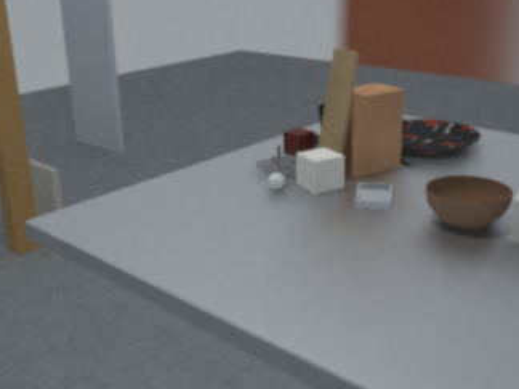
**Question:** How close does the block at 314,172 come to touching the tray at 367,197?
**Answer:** 23 mm

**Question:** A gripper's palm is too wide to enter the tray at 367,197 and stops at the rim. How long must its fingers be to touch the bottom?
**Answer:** 10 mm

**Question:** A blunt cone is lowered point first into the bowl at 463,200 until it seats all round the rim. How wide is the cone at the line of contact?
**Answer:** 114 mm

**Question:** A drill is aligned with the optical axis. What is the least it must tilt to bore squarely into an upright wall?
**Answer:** 21 deg

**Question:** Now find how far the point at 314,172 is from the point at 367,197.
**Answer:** 91 mm

